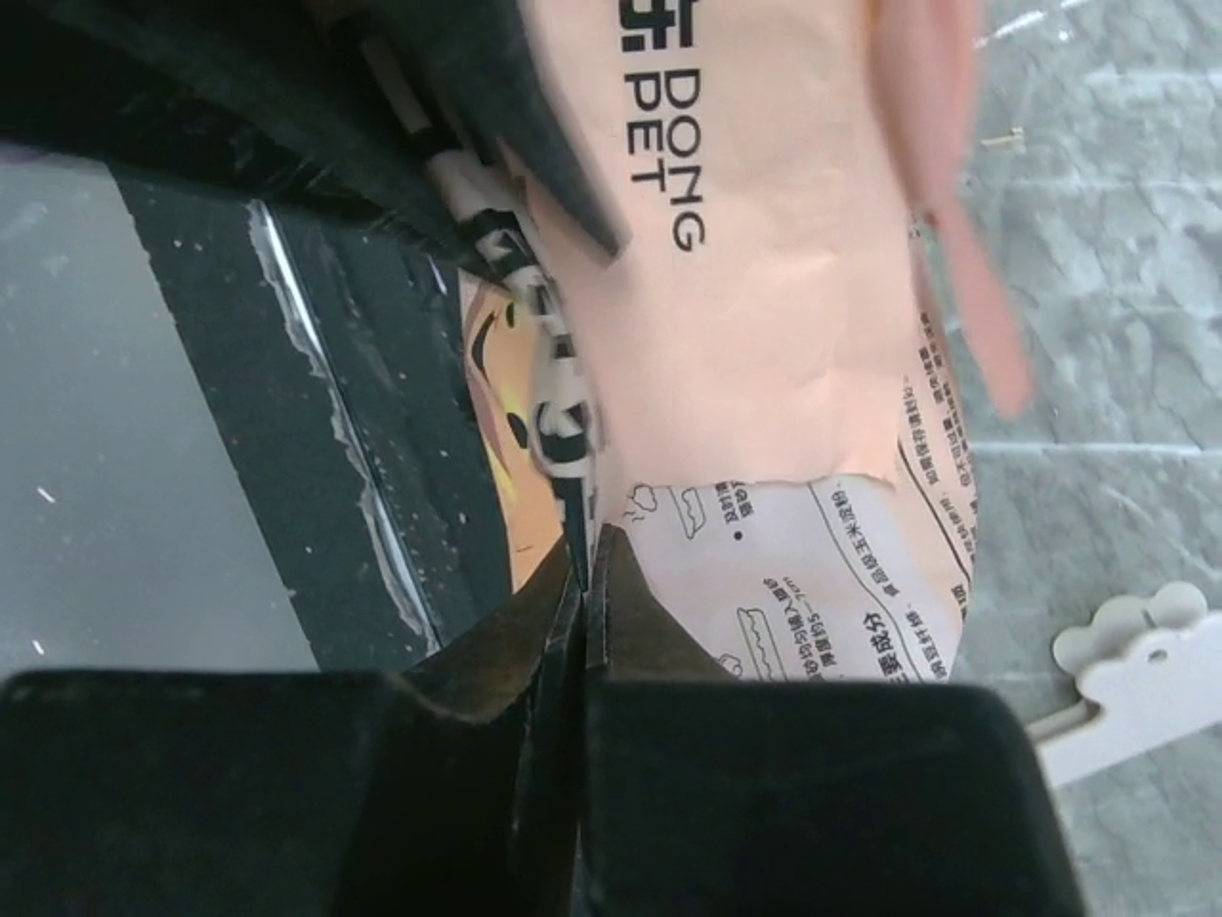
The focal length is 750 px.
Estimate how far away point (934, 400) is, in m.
0.163
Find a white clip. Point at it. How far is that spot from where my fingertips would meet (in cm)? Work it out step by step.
Where the fingertips would meet: pixel (598, 547), depth: about 14.9 cm
White clip: pixel (1142, 663), depth: about 21.7 cm
Forward = object depth - fingertip depth = 21.7 - 14.9 = 6.8 cm
Right of the fingertips: about 15.6 cm
Down from the fingertips: about 4.3 cm
Straight-line distance = sqrt(forward^2 + right^2 + down^2) = sqrt(6.8^2 + 15.6^2 + 4.3^2) = 17.6 cm
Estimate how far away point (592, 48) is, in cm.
12.3
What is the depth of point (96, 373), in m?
0.297
